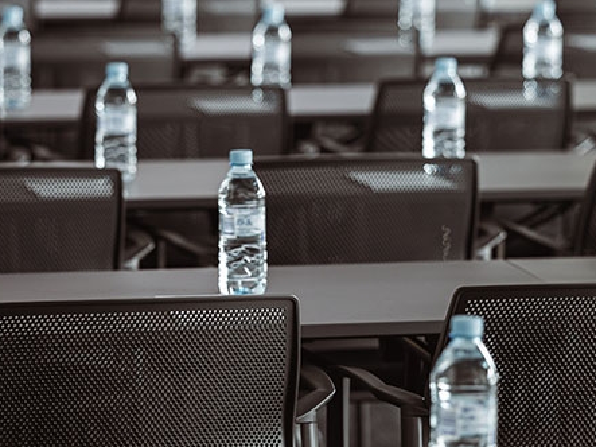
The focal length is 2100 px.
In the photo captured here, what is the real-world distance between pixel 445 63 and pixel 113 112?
104 cm

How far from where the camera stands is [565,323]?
142 inches

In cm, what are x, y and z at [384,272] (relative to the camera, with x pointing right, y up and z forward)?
(19, -11, 454)

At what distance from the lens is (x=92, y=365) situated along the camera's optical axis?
3466 millimetres

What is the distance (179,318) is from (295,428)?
29cm

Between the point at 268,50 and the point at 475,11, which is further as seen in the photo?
the point at 475,11

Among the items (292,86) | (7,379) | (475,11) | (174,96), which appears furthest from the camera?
(475,11)

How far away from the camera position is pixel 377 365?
484 centimetres

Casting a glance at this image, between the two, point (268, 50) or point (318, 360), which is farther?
point (268, 50)

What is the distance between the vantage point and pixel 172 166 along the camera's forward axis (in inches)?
240

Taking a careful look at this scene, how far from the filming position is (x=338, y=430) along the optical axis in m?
4.43

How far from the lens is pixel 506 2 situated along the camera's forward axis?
1266cm

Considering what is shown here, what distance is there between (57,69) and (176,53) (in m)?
0.49

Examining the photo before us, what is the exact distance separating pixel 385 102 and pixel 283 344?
3374 millimetres

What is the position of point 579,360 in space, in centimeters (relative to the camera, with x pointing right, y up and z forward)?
(49, -24, 362)

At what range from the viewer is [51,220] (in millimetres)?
4721

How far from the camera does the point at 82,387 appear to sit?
3.47 meters

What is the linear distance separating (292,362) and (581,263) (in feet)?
4.54

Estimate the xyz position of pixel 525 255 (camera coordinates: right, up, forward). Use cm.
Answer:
(69, -10, 639)

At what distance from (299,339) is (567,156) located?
290cm

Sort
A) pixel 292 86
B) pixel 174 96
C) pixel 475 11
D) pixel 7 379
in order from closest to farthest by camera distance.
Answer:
pixel 7 379 → pixel 174 96 → pixel 292 86 → pixel 475 11

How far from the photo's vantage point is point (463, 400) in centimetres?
316
